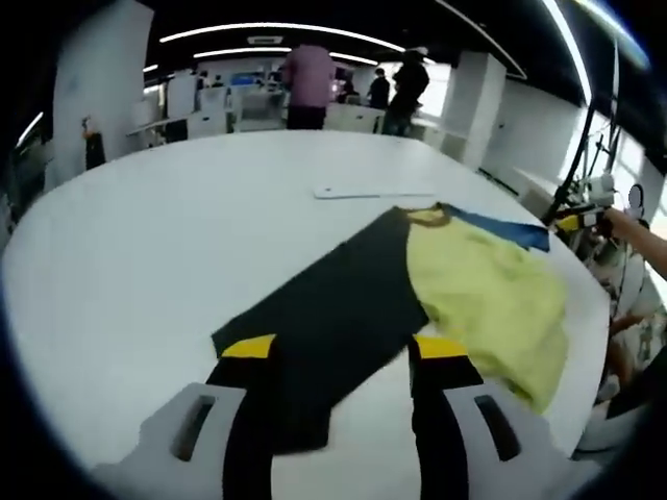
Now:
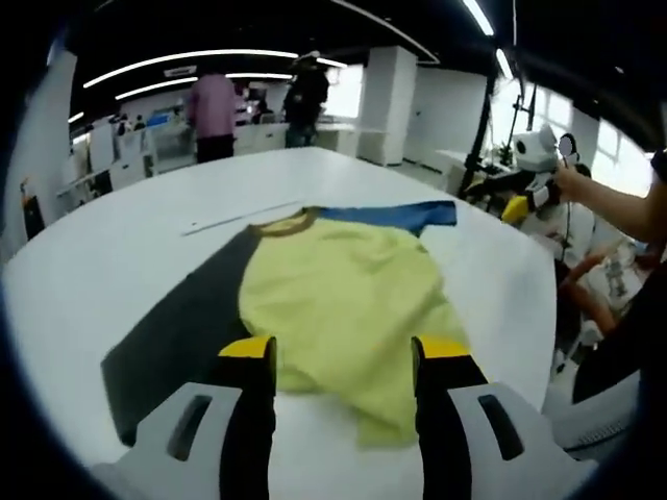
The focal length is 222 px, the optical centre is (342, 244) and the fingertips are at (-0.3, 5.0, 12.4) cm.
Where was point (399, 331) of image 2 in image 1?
[543, 336]
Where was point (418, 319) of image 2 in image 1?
[553, 330]
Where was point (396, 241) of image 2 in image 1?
[522, 257]
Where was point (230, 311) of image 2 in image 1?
[405, 291]
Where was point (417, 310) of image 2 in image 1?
[553, 322]
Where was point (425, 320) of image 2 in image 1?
[556, 330]
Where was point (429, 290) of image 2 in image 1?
[564, 305]
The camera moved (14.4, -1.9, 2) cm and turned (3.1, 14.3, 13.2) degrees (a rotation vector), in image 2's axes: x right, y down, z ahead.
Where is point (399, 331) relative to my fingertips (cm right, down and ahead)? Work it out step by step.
Match in image 1: (543, 336)
Lens distortion: too large to triangulate
Estimated depth ≈ 17.8 cm
Right of the camera ≈ 5.0 cm
Down from the camera ≈ 7.6 cm
From the fingertips = (right, down, depth) - fingertips = (5.0, 7.6, 17.8) - (-0.3, 5.0, 12.4) = (5.3, 2.6, 5.4) cm
If I closed now, would that point be between the fingertips? no
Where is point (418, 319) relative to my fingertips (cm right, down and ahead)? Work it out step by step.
Match in image 1: (553, 330)
Lens distortion: too large to triangulate
Estimated depth ≈ 18.0 cm
Right of the camera ≈ 6.7 cm
Down from the camera ≈ 6.6 cm
From the fingertips = (right, down, depth) - fingertips = (6.7, 6.6, 18.0) - (-0.3, 5.0, 12.4) = (7.0, 1.6, 5.6) cm
If I closed now, would that point be between the fingertips? no
